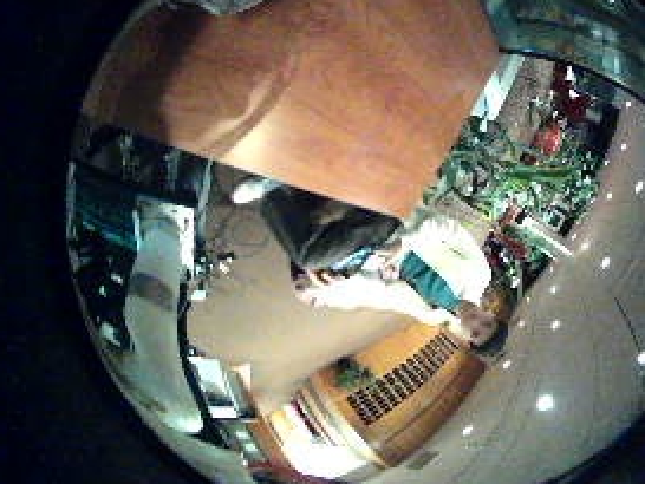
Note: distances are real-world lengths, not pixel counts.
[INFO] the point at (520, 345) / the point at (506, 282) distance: 2.4 m
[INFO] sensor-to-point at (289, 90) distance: 0.2 m
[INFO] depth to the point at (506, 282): 4.0 m
